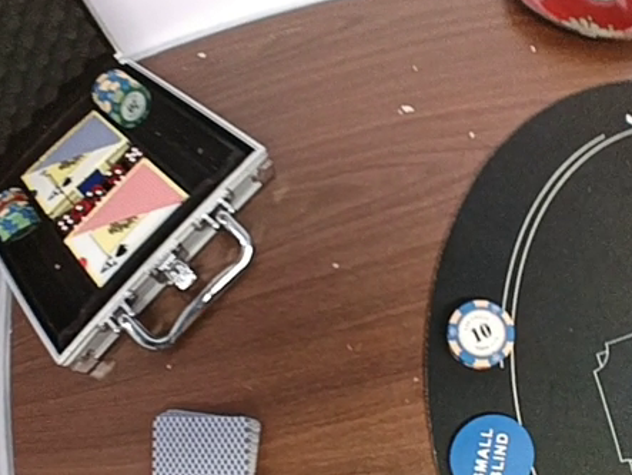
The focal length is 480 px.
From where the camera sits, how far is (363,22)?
425 mm

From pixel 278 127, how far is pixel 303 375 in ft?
0.649

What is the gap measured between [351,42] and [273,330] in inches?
10.58

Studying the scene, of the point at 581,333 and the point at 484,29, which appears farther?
the point at 484,29

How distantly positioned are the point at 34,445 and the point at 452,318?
310 millimetres

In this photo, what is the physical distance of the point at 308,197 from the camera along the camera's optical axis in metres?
0.342

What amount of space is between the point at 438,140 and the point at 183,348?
23.5cm

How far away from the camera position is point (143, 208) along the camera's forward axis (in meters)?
0.334

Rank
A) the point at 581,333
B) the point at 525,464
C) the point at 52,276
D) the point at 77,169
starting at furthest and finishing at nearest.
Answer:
the point at 77,169, the point at 52,276, the point at 581,333, the point at 525,464

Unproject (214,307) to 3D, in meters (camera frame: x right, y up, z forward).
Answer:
(-0.068, -0.047, 0.317)

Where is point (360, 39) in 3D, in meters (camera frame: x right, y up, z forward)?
(0.039, 0.181, 0.413)

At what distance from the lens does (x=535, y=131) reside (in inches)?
13.10

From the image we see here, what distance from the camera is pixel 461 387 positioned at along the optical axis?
0.856 feet

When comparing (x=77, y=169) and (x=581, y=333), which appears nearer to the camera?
(x=581, y=333)

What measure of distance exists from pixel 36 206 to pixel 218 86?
0.192 meters

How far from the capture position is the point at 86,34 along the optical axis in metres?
0.380

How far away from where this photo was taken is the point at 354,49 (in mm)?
408

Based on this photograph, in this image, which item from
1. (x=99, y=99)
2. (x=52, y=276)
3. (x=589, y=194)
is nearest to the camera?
(x=589, y=194)

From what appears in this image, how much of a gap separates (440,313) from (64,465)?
0.280 metres

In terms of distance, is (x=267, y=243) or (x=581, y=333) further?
(x=267, y=243)

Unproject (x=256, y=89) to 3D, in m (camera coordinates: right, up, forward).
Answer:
(-0.052, 0.130, 0.406)

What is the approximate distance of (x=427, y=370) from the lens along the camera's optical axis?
270 millimetres

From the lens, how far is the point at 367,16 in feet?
1.404
